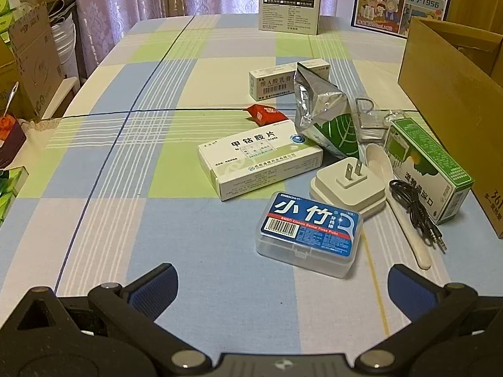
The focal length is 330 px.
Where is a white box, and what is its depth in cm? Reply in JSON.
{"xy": [245, 162], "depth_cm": 32.5}
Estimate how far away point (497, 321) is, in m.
0.07
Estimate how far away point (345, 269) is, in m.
0.26
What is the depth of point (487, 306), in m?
0.08
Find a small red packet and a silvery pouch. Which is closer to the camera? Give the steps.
Small red packet: pixel (264, 115), depth ≈ 39.5 cm
Silvery pouch: pixel (324, 117), depth ≈ 35.3 cm
Depths: 35.3 < 39.5
Answer: silvery pouch
